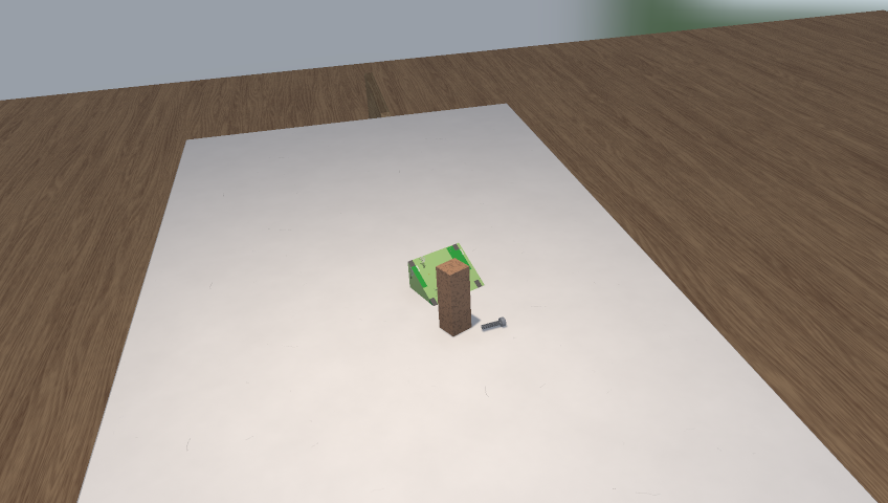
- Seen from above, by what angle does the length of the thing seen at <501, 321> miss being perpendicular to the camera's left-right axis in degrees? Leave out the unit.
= 70
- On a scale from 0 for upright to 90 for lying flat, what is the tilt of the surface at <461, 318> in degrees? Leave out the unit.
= 0
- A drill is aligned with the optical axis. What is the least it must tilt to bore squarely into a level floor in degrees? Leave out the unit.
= 61
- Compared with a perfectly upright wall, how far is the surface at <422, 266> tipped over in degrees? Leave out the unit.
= 56
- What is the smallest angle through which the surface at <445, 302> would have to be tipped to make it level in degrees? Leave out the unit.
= 90
